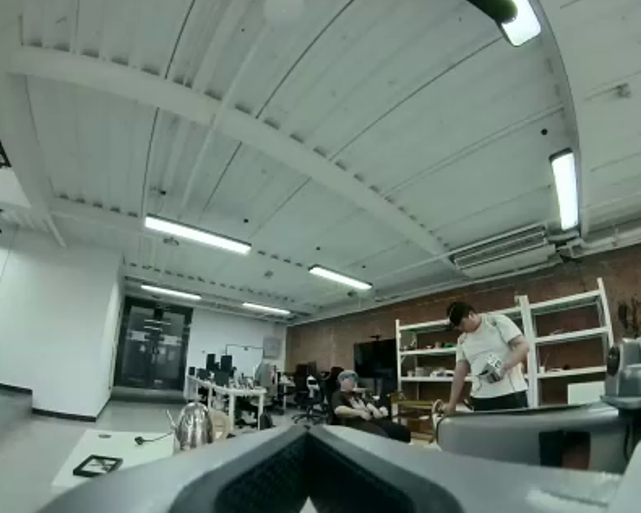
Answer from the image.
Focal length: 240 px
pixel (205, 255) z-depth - 3.84 m
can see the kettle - yes
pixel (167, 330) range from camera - 4.62 m
